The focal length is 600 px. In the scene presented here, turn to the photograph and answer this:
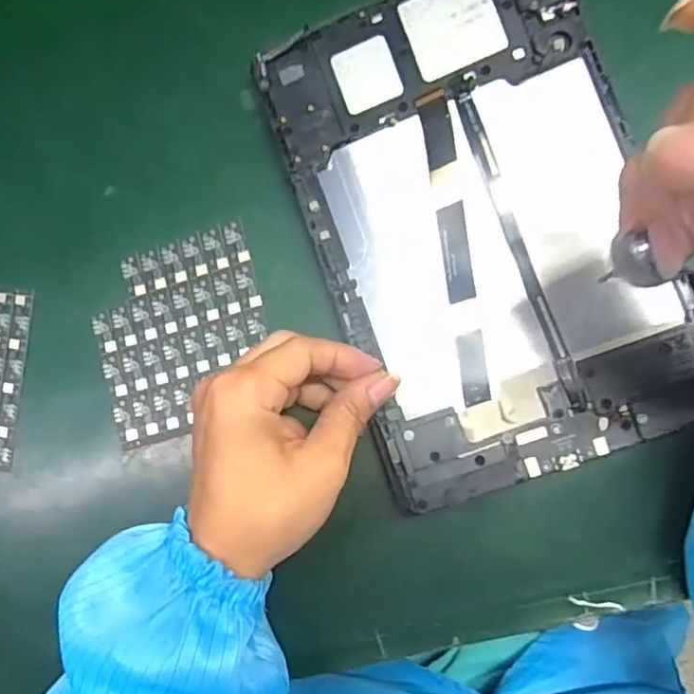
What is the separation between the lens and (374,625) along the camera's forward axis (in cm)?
29.4

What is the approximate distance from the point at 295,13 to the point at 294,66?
2.11 inches

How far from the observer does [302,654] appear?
0.293 m

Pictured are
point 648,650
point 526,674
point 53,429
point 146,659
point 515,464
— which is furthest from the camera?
point 53,429

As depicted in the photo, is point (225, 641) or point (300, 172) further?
point (300, 172)

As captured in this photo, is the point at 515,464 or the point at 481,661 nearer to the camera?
the point at 515,464

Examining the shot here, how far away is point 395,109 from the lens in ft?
1.019

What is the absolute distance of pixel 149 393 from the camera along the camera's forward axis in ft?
1.045

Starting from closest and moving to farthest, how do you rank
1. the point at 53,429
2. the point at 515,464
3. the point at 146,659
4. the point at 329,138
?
the point at 146,659, the point at 515,464, the point at 329,138, the point at 53,429

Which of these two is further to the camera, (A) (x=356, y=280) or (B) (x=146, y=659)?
(A) (x=356, y=280)

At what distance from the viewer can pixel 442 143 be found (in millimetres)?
304

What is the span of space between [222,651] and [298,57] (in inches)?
10.98

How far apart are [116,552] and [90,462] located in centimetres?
43.7

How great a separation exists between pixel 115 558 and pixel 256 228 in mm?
179

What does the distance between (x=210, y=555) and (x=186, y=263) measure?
0.531ft

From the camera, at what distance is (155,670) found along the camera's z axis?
214 mm

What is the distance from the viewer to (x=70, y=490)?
2.096 ft

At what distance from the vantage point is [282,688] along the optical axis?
0.816ft

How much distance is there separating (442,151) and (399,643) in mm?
241

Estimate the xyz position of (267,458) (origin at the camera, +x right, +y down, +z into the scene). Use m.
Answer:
(-0.032, 0.046, 0.240)

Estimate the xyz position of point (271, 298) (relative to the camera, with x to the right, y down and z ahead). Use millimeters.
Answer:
(-40, -24, 318)

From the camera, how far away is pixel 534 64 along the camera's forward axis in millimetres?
305

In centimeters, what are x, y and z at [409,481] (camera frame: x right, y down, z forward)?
(2.9, 6.5, 28.5)
